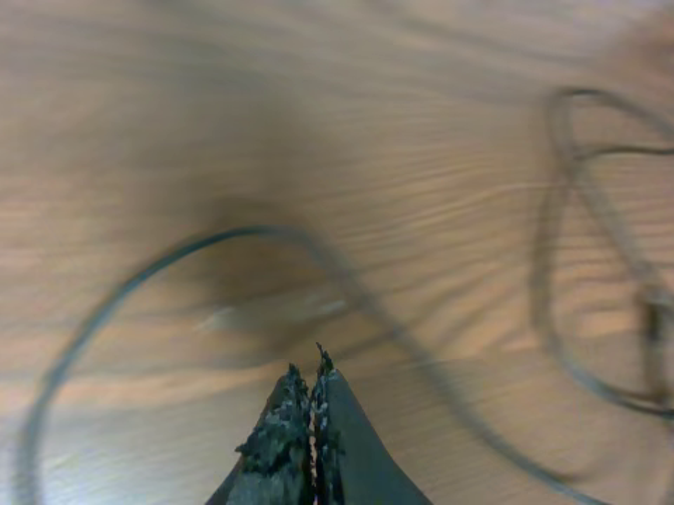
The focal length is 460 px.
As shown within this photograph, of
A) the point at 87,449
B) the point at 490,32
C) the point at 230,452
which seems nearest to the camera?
the point at 87,449

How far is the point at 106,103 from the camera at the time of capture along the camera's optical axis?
25.4 centimetres

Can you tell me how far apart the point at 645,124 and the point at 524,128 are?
0.150 meters

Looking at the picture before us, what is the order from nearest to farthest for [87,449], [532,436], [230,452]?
1. [87,449]
2. [230,452]
3. [532,436]

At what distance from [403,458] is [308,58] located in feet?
0.878

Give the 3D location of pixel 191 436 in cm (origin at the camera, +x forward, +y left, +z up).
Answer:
(22.9, 7.5, -9.5)

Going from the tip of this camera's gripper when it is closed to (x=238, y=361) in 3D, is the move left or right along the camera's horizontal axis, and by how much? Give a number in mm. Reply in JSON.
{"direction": "left", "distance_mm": 47}

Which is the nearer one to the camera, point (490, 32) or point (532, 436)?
point (532, 436)

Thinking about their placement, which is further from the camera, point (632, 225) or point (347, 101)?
point (632, 225)

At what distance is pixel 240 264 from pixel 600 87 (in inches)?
14.88

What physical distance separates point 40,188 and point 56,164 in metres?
0.016

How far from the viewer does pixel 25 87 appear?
0.782 feet

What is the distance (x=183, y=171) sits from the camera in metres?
0.262

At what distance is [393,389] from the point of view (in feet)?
0.918

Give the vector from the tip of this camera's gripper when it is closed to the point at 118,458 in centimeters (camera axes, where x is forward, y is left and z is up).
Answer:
(12.0, 9.9, -6.7)

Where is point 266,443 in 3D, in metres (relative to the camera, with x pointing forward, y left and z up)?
(0.070, 0.011, -0.030)

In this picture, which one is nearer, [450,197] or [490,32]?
[450,197]

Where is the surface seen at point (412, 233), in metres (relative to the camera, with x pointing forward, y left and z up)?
(0.314, -0.050, 0.013)

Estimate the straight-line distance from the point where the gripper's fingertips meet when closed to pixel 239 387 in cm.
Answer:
16.2

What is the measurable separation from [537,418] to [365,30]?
0.302m

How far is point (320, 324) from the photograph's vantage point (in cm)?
27.2

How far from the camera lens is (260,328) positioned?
0.257 metres

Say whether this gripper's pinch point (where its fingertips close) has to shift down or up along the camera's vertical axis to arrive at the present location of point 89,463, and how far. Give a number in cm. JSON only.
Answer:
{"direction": "down", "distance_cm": 6.7}

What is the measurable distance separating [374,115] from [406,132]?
2.7cm

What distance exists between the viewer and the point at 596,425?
0.333 meters

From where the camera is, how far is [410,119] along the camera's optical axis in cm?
33.9

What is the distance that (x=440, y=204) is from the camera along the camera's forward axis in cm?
32.9
